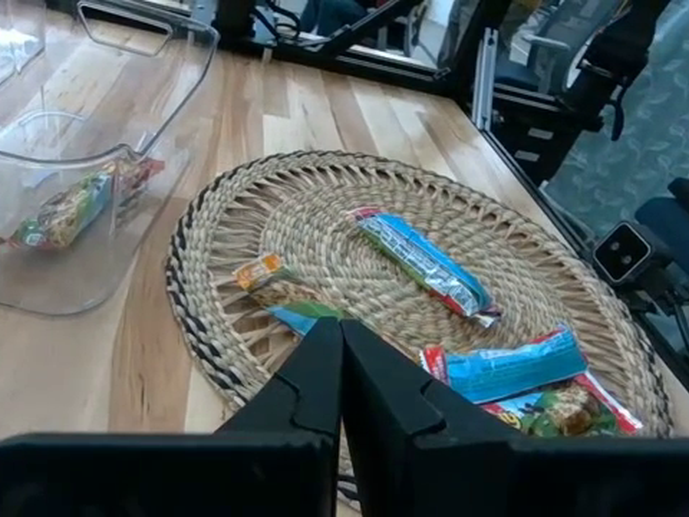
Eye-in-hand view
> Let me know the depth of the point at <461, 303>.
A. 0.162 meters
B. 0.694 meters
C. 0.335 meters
C.
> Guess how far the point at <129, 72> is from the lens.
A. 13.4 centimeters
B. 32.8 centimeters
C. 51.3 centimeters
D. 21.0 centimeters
C.
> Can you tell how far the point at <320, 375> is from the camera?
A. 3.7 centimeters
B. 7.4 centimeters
B.
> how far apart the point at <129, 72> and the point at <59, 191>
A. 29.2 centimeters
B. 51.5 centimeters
A.
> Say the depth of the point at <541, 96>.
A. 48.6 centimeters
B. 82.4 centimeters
B.
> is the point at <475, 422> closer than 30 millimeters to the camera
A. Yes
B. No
B.
